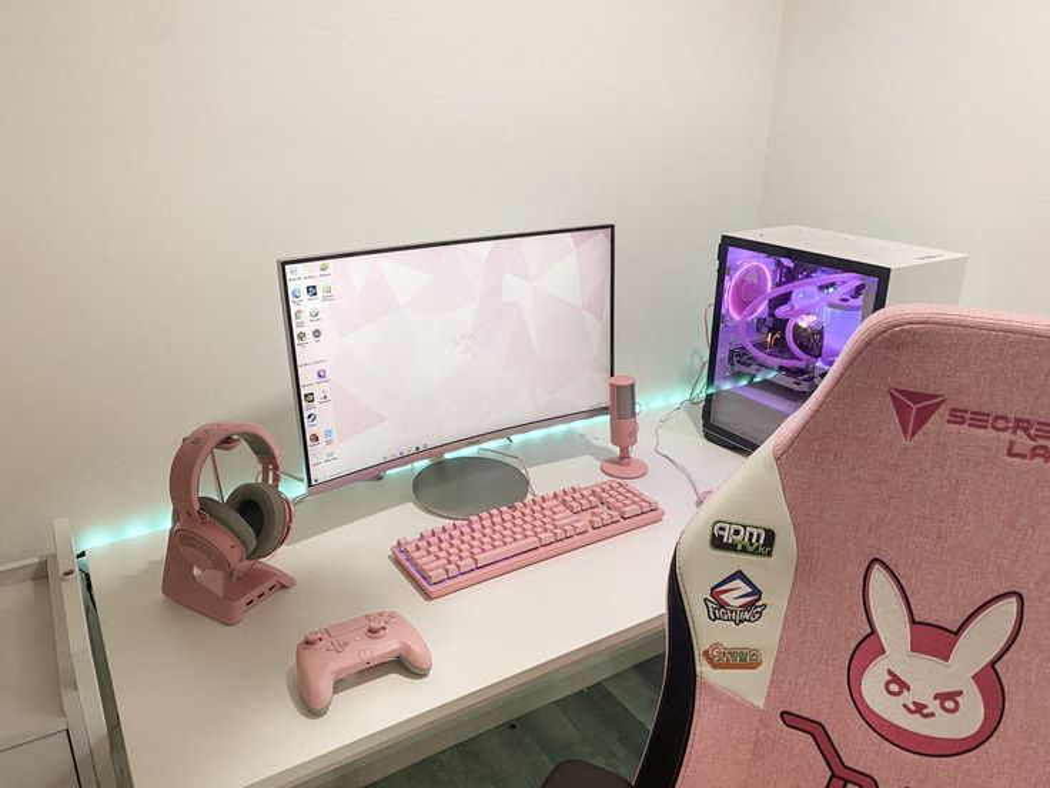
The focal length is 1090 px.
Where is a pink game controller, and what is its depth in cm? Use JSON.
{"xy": [355, 653], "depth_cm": 141.1}
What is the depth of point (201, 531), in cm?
150.1
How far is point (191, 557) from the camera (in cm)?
152.8
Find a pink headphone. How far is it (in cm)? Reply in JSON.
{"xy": [240, 510], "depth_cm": 160.5}
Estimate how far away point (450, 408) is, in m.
1.78
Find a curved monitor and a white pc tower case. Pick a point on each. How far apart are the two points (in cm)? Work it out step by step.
Curved monitor: at (444, 346), depth: about 174.2 cm
White pc tower case: at (801, 317), depth: about 192.7 cm
Offset across the image: about 62.1 cm
Depth offset = 192.7 - 174.2 = 18.5 cm
Straight-line distance = sqrt(offset across the image^2 + depth offset^2) = sqrt(62.1^2 + 18.5^2) = 64.8 cm
